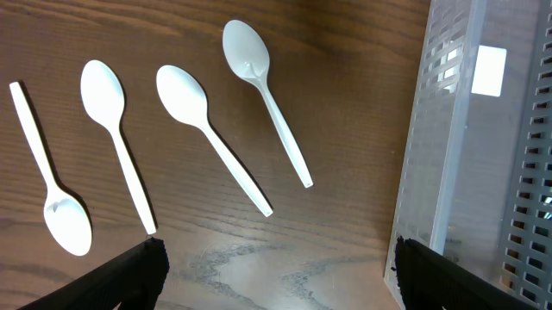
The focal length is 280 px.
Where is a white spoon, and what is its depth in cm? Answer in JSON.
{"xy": [181, 91], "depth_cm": 25.6}
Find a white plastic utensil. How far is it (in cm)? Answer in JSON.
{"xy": [102, 94], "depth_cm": 25.5}
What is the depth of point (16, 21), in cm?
25.3
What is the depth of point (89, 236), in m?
0.258
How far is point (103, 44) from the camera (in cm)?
25.5
